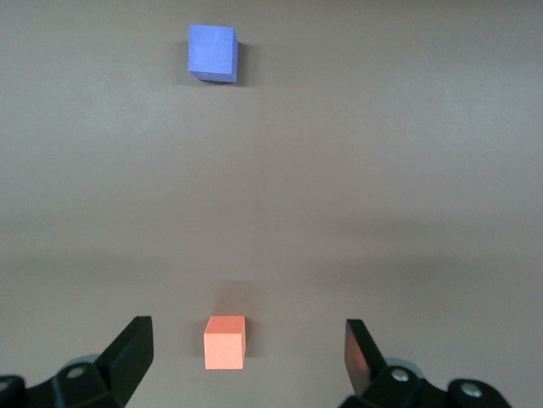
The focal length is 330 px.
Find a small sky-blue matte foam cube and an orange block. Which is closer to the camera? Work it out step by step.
Small sky-blue matte foam cube: pixel (212, 44), depth ≈ 44.6 cm
Orange block: pixel (225, 331), depth ≈ 53.3 cm
Comparison: 44.6 < 53.3
Closer to the camera: small sky-blue matte foam cube
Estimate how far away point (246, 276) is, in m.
0.564
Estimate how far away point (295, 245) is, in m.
0.555
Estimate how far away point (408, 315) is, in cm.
57.9
